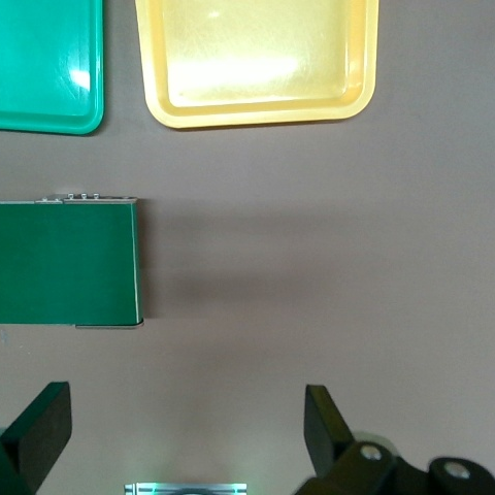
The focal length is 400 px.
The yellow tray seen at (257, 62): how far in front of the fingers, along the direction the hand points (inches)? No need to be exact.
13 in.

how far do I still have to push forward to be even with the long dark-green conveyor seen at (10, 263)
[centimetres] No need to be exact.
31 cm.

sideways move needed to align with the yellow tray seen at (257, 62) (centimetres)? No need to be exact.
Right 6 cm.

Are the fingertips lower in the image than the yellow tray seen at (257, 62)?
Yes.

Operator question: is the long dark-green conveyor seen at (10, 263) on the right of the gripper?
No.

